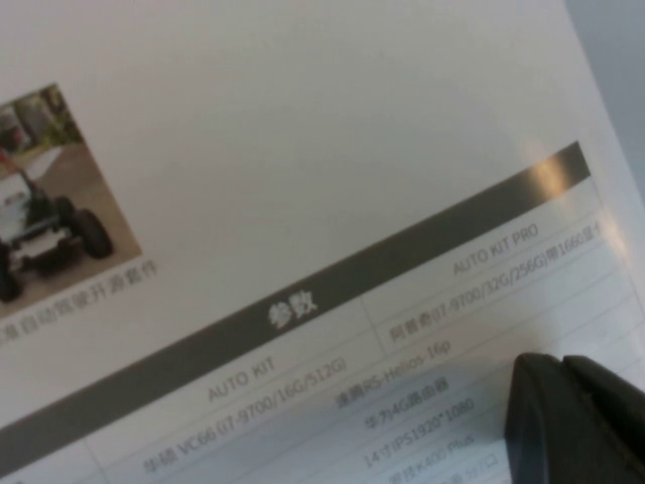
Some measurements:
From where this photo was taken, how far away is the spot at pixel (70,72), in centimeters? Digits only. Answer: 10.2
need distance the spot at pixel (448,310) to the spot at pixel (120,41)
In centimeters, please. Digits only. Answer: 7.6
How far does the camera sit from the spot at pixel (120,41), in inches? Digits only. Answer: 4.1
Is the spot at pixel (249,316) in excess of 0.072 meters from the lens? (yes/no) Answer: Yes
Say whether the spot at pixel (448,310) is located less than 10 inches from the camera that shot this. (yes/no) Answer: Yes
